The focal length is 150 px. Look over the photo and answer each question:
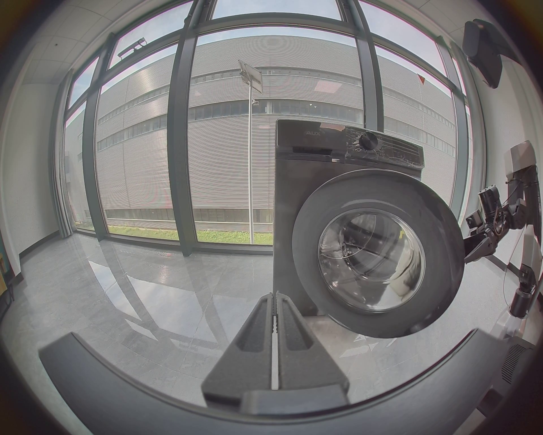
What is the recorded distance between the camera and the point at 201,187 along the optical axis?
1098mm

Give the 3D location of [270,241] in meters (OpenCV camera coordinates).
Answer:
(-0.003, 0.207, 1.235)

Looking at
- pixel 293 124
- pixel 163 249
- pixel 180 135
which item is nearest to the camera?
pixel 293 124

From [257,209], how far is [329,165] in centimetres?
79.8

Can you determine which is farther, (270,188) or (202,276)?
(270,188)

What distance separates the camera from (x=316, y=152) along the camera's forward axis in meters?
0.40

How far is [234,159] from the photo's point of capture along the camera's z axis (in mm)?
1030

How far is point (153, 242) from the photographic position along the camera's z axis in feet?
3.93

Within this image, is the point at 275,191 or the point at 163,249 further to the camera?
the point at 163,249

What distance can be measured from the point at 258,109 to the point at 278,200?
86.1 centimetres

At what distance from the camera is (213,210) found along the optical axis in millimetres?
1159

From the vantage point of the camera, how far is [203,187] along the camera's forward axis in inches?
43.22

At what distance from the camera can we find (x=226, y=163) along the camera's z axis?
1041mm

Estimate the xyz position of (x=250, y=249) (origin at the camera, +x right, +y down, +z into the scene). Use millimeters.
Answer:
(-171, 267, 1193)

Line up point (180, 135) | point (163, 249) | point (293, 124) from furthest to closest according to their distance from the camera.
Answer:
point (163, 249)
point (180, 135)
point (293, 124)

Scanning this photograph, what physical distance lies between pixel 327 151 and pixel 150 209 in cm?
151.9

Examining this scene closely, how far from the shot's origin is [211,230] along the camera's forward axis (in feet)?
3.99

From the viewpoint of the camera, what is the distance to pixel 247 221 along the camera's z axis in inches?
46.61

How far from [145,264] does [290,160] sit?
1332 mm

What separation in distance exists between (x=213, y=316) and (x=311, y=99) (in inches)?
58.75

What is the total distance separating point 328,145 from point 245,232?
97.3cm

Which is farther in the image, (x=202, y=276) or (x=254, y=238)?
(x=254, y=238)

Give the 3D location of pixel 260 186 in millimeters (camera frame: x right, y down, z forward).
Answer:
(-81, -233, 1090)
